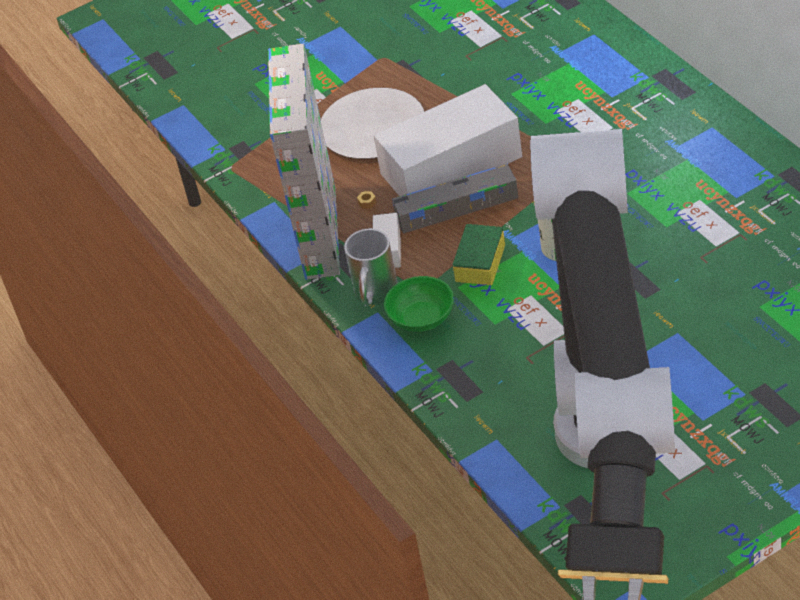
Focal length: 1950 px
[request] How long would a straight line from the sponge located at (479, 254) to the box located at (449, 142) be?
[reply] 0.22 metres
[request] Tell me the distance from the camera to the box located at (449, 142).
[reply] 3.06 metres
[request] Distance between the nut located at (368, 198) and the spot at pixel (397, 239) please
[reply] 0.15 metres
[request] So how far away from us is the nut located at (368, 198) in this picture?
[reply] 3.12 metres
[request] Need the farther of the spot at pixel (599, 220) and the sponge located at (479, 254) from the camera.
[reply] The sponge located at (479, 254)
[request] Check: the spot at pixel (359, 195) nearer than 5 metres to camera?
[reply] Yes
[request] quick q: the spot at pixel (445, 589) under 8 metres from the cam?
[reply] Yes
